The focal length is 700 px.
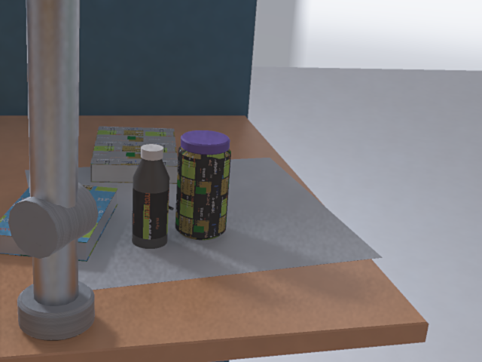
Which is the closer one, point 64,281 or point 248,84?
point 64,281

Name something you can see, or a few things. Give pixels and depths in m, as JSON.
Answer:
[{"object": "bottle", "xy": [151, 199], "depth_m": 0.951}, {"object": "jar", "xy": [202, 184], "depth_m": 0.977}]

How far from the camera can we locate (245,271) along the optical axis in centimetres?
93.7

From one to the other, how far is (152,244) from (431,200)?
2502 mm

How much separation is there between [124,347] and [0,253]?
273 mm

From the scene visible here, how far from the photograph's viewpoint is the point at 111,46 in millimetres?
1528

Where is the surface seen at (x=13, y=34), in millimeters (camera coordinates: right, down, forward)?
(-475, -307, 1470)

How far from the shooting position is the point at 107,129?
1366 millimetres

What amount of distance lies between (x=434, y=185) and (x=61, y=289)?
2.934 m

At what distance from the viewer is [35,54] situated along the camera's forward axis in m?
0.662

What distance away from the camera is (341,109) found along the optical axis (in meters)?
4.702

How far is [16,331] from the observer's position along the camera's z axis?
77.2cm

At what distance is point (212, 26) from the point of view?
1566mm

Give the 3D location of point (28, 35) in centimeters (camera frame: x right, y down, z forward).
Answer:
(-20.1, -13.7, 66.3)

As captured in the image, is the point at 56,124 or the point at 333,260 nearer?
the point at 56,124

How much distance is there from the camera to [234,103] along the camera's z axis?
164.6 cm

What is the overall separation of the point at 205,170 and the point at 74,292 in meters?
0.277

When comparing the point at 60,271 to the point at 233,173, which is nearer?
the point at 60,271
